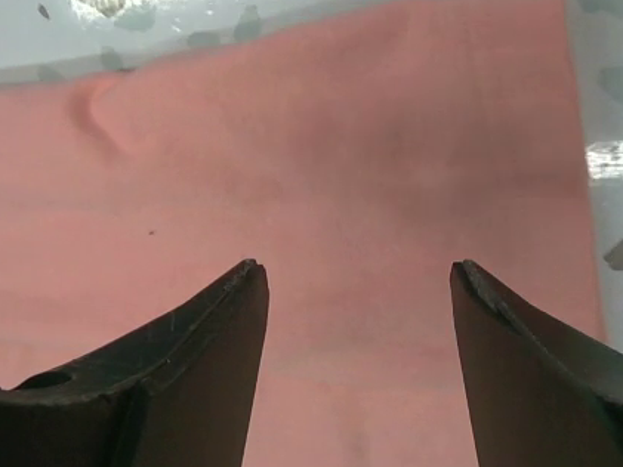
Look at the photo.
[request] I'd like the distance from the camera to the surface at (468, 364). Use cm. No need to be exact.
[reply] 13 centimetres
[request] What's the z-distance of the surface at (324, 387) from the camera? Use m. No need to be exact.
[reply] 0.24 metres
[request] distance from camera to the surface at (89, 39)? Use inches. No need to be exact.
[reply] 8 inches
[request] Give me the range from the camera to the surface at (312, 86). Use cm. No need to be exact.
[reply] 19 centimetres
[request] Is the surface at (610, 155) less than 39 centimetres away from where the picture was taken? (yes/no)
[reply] yes
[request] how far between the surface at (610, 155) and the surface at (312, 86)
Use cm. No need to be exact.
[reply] 10 centimetres
